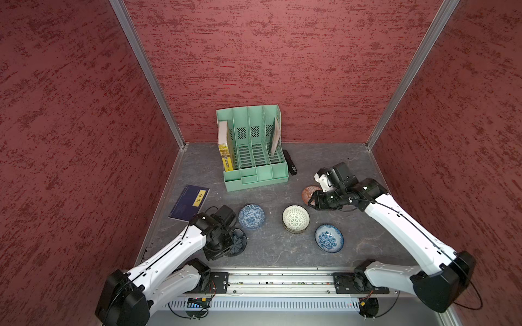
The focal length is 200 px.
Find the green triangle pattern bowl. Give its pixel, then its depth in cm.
(295, 217), 88.4 cm
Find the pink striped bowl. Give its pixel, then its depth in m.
(301, 231), 0.821 m
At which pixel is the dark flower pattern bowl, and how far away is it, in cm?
(238, 237), 84.4 cm
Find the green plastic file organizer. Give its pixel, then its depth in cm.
(250, 128), 115.4 cm
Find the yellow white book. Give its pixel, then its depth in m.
(222, 126), 0.933 m
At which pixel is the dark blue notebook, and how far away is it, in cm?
(191, 201), 96.9 cm
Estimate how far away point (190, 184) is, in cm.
104.1
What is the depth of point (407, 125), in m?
0.94
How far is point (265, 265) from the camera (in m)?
0.80
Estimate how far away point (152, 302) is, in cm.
46.4
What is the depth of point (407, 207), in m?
0.94
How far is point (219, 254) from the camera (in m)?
0.69
